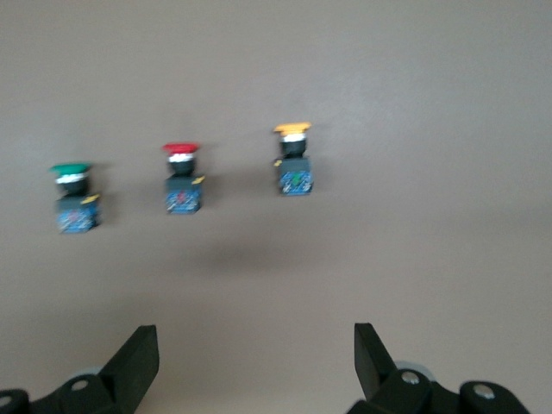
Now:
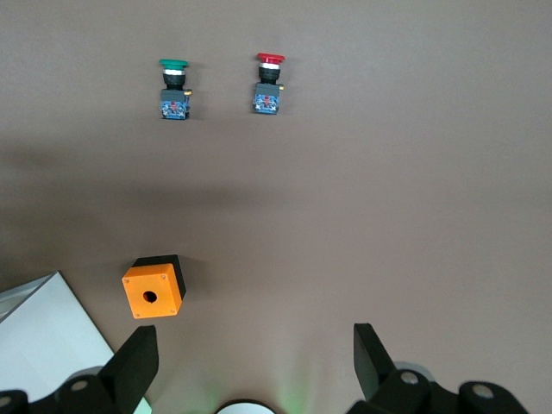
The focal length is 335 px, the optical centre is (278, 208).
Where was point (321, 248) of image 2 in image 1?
[284, 365]
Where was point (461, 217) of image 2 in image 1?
[460, 308]
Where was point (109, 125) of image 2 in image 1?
[11, 243]
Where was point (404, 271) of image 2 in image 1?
hidden
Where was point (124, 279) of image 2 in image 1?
out of view
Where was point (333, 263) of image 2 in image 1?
[303, 382]
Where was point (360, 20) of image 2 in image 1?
[282, 91]
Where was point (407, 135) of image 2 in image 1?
[367, 216]
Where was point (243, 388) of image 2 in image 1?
out of view
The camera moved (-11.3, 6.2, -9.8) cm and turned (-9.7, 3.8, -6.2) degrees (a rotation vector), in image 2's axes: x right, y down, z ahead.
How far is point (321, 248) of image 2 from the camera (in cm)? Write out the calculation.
Same point in image 1: (284, 365)
Lens distortion: small
With the camera's turn undone = (284, 365) rotated by (9.7, -3.8, 6.2) degrees = (249, 299)
Shift in x = 249 − 321 = -72 px
Pixels from centre = 249 − 278 = -29 px
Depth = (focal length × move right − pixels from centre × move ahead) / shift = (335 × (-11.3) − (-29) × (-9.8)) / (-72) = (-3785.5 − 284.2) / (-72) = -4069.7 / (-72) = 56.5 cm
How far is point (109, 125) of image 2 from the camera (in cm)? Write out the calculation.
Same point in image 1: (11, 243)
Lens distortion: small
With the camera's turn undone = (11, 243) rotated by (9.7, -3.8, 6.2) degrees = (-28, 154)
Shift in x = -28 − 109 = -137 px
Pixels from centre = -28 − 278 = -306 px
Depth = (focal length × move right − pixels from centre × move ahead) / shift = (335 × (-11.3) − (-306) × (-9.8)) / (-137) = (-3785.5 − 2998.8) / (-137) = -6784.3 / (-137) = 49.5 cm
